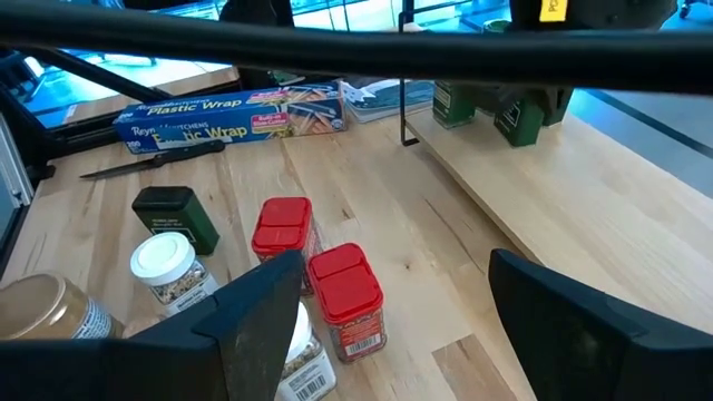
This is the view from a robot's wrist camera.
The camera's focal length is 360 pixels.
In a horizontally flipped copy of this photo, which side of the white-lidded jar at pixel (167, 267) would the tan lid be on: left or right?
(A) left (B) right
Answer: B
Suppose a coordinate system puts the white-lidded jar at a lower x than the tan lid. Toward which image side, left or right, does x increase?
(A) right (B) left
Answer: B
